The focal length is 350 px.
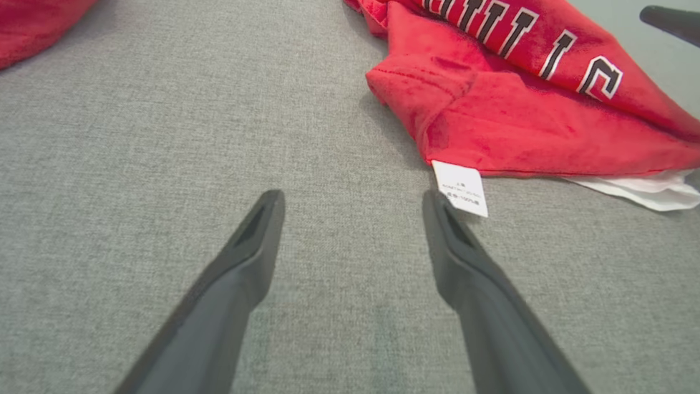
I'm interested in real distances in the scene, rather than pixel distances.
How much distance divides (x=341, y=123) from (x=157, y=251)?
0.11 metres

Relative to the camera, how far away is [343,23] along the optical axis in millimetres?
272

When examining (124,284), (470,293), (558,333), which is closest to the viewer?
(470,293)

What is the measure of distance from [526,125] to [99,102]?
23.7 centimetres

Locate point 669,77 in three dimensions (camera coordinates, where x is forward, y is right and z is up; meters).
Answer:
(0.330, 0.315, 0.117)

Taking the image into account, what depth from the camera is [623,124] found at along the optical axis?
0.22 meters

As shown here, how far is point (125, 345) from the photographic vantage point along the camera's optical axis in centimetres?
12.0

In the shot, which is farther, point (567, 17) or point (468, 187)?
point (567, 17)

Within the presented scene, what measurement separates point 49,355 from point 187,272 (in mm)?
51

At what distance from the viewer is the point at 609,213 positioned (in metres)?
0.19

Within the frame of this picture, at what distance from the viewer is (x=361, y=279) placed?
0.15 m

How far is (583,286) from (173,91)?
23.2 cm

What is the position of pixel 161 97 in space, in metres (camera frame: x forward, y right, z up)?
(0.184, -0.103, 0.054)

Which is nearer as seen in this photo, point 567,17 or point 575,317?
point 575,317

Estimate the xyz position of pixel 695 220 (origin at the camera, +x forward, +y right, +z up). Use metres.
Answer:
(0.200, 0.203, -0.014)

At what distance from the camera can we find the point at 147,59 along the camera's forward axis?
0.20 m

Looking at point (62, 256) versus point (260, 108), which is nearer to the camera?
point (62, 256)

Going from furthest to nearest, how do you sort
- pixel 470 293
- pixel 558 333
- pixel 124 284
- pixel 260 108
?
1. pixel 260 108
2. pixel 558 333
3. pixel 124 284
4. pixel 470 293

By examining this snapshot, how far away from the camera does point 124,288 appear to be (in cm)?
12.9

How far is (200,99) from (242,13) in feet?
0.35

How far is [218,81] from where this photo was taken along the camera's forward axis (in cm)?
20.0

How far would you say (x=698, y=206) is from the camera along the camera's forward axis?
208mm

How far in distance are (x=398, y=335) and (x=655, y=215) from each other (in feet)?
0.56
